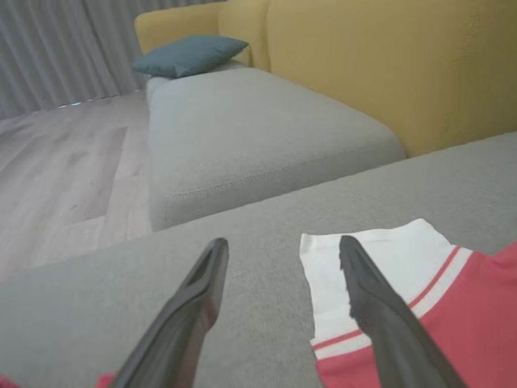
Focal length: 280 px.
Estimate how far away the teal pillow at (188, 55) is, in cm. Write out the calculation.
Actual size ≈ 61.2 cm
Opposite edges: (134, 69), (245, 42)
Size in the image = √((245 - 134)² + (69 - 42)²) = 114 px
Depth = focal length · actual size / size in the image = 280 · 61.2 / 114 = 150.3 cm
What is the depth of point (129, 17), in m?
2.722
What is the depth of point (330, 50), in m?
0.868
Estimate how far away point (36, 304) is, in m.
0.284
